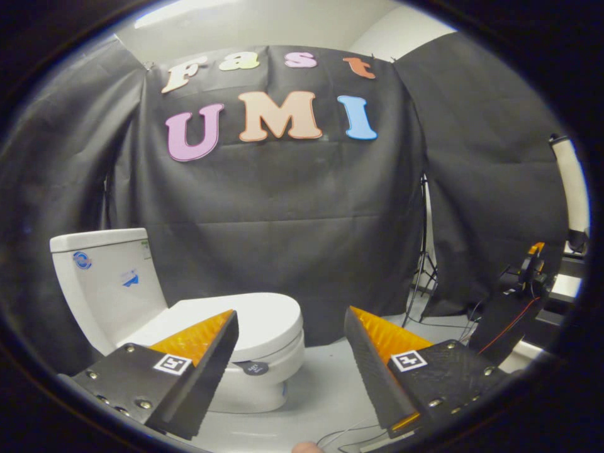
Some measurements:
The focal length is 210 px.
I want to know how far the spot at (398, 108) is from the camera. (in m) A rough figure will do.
0.87m
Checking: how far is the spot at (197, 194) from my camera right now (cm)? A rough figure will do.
82cm
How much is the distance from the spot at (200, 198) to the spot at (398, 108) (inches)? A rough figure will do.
46in
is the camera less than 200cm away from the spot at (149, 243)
yes
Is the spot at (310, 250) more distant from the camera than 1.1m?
no
